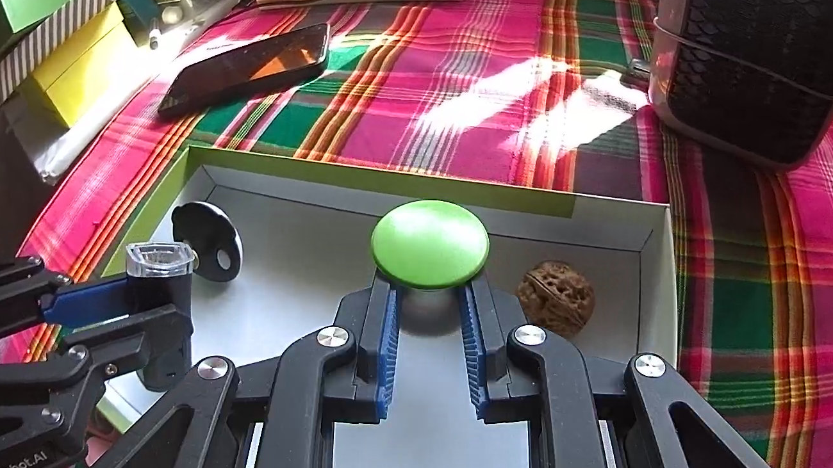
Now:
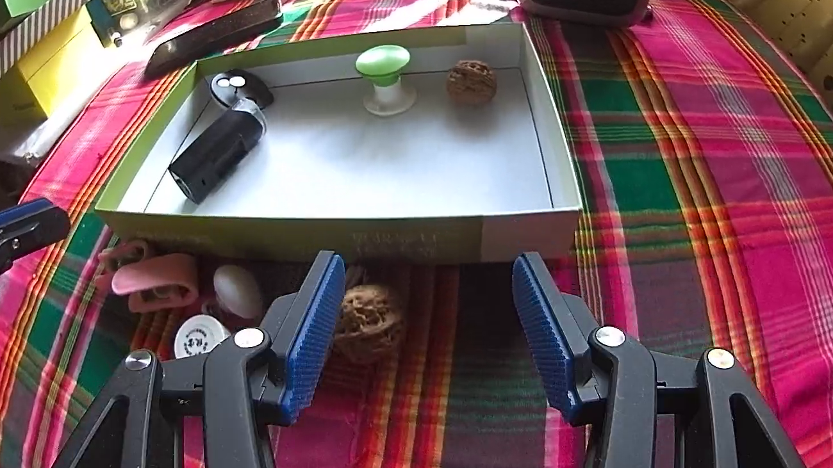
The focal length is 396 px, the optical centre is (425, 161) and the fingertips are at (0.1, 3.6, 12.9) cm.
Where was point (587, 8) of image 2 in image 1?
[743, 142]
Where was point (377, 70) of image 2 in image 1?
[414, 273]
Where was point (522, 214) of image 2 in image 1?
out of view
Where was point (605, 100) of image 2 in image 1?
[739, 328]
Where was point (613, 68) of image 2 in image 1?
[758, 257]
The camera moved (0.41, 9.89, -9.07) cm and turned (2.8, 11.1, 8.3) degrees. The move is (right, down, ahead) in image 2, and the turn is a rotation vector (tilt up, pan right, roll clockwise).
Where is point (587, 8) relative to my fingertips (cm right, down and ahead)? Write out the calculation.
Same point in image 1: (743, 142)
Lens distortion: too large to triangulate
Depth by eye ~ 28.2 cm
Right of the camera ~ 13.0 cm
Down from the camera ~ -12.3 cm
From the fingertips = (right, down, depth) - fingertips = (13.0, -12.3, 28.2) - (0.1, 3.6, 12.9) = (12.9, -15.9, 15.3) cm
Between the fingers? no
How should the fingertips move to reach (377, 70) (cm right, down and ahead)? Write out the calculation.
Same point in image 1: (414, 273)
Lens distortion: small
With the camera's turn undone = (414, 273) rotated by (-2.8, -11.1, -8.3) degrees = (354, 303)
Disparity in y = 303 - 70 = 233 px
Pixels from centre = 303 - 161 = 142 px
Depth = (focal length * move down - pixels from centre * move ahead) / disparity = (396 * 9.89 - 142 * (-9.07)) / 233 = (3916.44 - (-1287.94)) / 233 = 5204.38 / 233 = 22.3 cm
Right of the camera ~ -2.7 cm
Down from the camera ~ -5.3 cm
From the fingertips = (right, down, depth) - fingertips = (-2.7, -5.3, 22.3) - (0.1, 3.6, 12.9) = (-2.8, -8.9, 9.4) cm
Between the fingers? no
